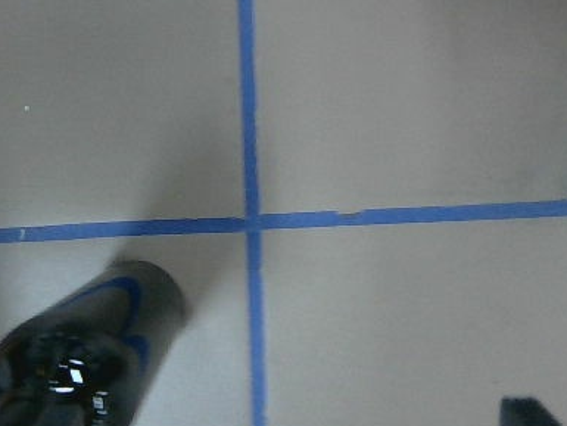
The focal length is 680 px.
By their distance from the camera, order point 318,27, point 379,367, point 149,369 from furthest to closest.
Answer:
point 379,367, point 318,27, point 149,369

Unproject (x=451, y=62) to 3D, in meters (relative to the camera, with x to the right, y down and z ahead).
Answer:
(0.105, -0.095, 0.429)

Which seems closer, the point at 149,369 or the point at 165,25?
the point at 149,369

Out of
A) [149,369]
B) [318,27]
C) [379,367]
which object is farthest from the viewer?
[379,367]

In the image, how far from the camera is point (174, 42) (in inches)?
16.91

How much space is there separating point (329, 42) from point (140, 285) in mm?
191

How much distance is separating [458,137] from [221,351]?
0.21 metres

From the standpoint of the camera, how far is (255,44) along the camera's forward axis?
0.43m

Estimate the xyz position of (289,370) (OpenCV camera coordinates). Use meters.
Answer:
(0.003, 0.103, 0.458)

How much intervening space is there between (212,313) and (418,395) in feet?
0.47

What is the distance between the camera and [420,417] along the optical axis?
461 millimetres

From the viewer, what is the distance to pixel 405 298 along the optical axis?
450 mm

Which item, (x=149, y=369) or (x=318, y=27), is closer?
(x=149, y=369)

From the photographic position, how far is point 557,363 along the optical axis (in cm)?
45.4

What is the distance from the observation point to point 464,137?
1.428 ft

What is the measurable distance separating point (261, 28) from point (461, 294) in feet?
0.70

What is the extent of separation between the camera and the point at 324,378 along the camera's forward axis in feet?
1.50

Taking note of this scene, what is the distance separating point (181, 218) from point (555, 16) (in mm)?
268

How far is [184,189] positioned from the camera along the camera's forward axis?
17.42 inches

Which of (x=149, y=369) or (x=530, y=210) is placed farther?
(x=530, y=210)

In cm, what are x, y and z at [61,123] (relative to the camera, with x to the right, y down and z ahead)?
(-14.7, -5.9, 43.8)

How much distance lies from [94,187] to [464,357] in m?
0.26

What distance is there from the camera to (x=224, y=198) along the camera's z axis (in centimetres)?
44.3
